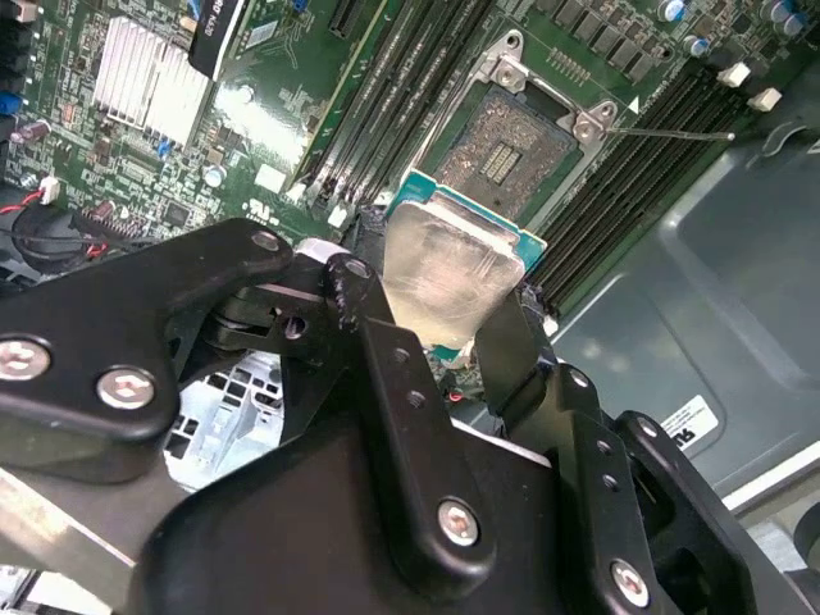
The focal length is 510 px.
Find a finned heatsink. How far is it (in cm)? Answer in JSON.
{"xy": [149, 89], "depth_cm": 22.8}
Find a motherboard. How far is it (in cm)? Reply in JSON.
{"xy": [177, 115], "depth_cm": 23.5}
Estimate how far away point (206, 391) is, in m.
0.314
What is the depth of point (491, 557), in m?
0.061
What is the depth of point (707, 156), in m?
0.249
